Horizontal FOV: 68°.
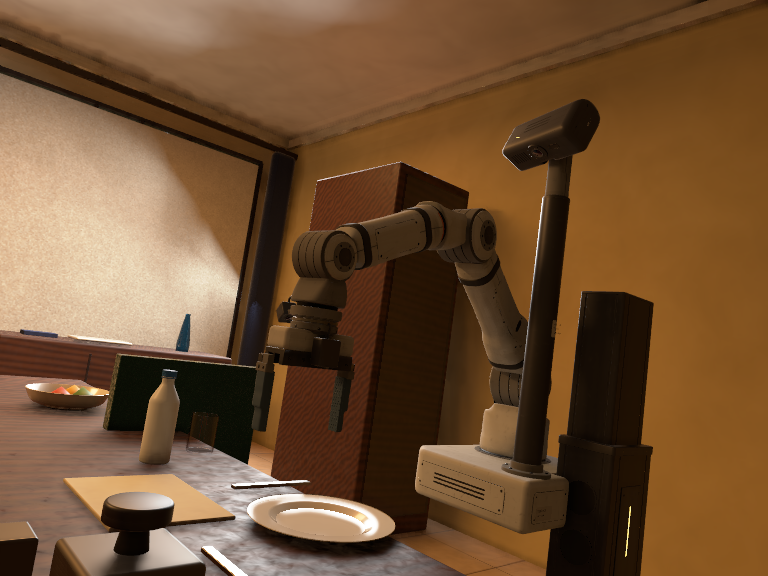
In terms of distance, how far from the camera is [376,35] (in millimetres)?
3920

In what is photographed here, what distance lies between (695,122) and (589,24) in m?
0.917

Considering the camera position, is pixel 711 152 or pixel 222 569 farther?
pixel 711 152

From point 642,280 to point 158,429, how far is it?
2669 millimetres

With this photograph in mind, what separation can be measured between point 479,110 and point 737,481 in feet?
9.524

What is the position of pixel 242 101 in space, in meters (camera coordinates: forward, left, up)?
(5.379, 1.333, 1.757)

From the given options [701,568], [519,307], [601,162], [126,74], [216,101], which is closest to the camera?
[701,568]

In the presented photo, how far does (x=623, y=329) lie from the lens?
106.3 centimetres

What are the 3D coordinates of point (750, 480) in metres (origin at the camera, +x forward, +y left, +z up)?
(2.602, -1.670, -0.877)

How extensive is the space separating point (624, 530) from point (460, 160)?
140.67 inches

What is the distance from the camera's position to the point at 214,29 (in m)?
4.144

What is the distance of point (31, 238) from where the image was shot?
457.3 cm

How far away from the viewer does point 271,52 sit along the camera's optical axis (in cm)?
436.4

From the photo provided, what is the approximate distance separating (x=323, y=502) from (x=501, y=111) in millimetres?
3525

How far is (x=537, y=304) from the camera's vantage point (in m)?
1.072

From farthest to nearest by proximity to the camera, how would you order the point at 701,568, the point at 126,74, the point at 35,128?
the point at 126,74 → the point at 35,128 → the point at 701,568

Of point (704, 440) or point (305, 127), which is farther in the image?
point (305, 127)

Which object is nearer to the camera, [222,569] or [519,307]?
[222,569]

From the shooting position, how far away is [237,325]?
19.445 feet

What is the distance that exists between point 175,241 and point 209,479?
14.539ft

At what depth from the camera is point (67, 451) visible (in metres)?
1.356

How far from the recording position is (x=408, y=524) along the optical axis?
3.553 metres

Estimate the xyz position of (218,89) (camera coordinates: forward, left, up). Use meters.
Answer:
(5.184, 1.503, 1.802)
